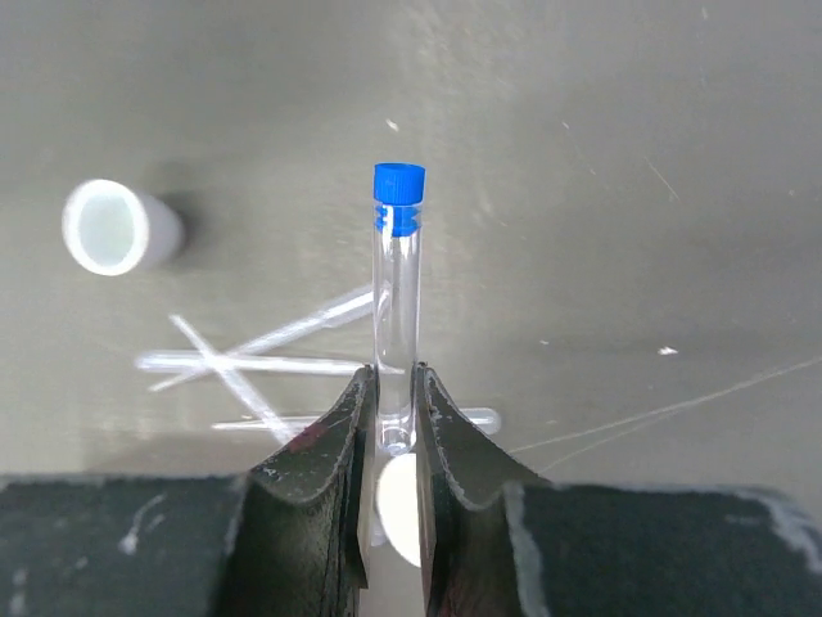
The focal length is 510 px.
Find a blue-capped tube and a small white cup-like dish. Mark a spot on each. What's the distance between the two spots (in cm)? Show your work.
Blue-capped tube: at (398, 180), depth ≈ 11.9 cm
Small white cup-like dish: at (121, 230), depth ≈ 26.0 cm
Offset across the image ≈ 14.8 cm
Depth offset = 26.0 − 11.9 = 14.1 cm
Total distance = √(offset across the image² + depth offset²) = √(14.8² + 14.1²) = 20.4 cm
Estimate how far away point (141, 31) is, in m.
0.265
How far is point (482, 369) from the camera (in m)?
0.236
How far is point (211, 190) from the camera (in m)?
0.264
